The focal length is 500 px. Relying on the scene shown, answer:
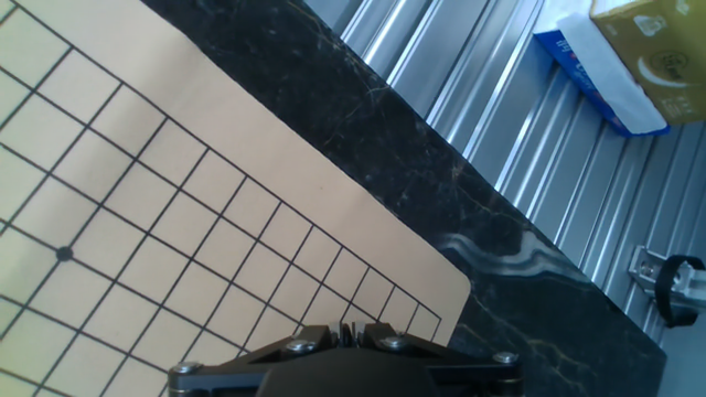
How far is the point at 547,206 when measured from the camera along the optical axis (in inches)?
15.12

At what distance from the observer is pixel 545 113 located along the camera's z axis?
38.2 centimetres

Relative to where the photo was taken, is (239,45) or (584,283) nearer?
(239,45)

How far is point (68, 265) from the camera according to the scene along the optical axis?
202mm

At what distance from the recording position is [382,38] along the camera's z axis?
29.3cm

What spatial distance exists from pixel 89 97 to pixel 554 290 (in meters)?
0.340

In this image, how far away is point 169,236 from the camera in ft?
0.737

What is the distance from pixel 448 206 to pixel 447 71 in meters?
0.088

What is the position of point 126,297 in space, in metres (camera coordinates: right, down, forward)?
(-0.098, 0.044, 0.215)

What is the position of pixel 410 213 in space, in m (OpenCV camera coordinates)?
(0.034, 0.012, 0.306)

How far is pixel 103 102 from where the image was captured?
20.9 centimetres

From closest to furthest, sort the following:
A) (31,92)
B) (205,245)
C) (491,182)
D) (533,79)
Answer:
(31,92) → (205,245) → (491,182) → (533,79)

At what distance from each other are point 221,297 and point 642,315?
408 millimetres

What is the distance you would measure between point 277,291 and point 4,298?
0.374ft

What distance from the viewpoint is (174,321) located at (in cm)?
22.6

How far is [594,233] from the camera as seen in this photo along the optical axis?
42.0cm

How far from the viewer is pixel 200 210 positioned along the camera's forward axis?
0.232m

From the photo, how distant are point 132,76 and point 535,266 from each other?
30.0 centimetres

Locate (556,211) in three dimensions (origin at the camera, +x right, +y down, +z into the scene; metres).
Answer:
(0.157, 0.014, 0.390)

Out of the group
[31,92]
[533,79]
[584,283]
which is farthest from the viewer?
[584,283]

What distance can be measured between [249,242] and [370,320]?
0.089 m

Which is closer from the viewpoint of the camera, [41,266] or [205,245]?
[41,266]

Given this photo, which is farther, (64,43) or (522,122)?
(522,122)
